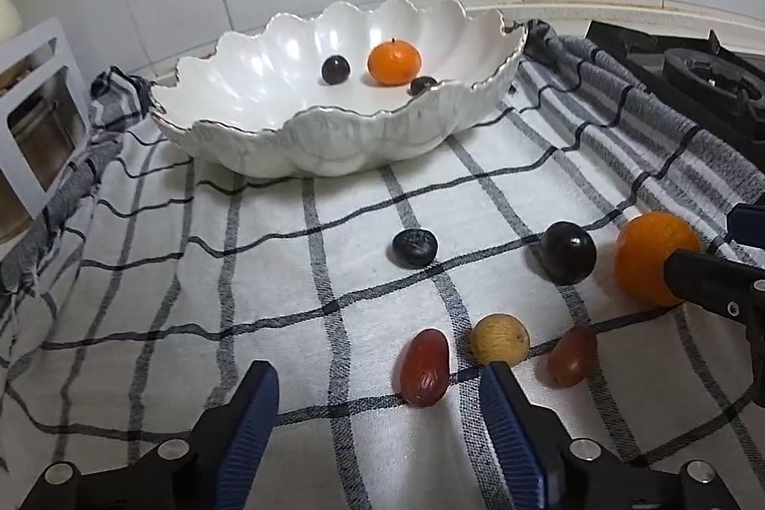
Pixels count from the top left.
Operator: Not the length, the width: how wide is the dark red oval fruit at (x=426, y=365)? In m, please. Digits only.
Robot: 0.018
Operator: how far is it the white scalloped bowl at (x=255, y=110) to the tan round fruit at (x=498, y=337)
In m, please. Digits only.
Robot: 0.289
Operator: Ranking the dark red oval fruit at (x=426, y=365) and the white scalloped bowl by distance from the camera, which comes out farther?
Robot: white scalloped bowl
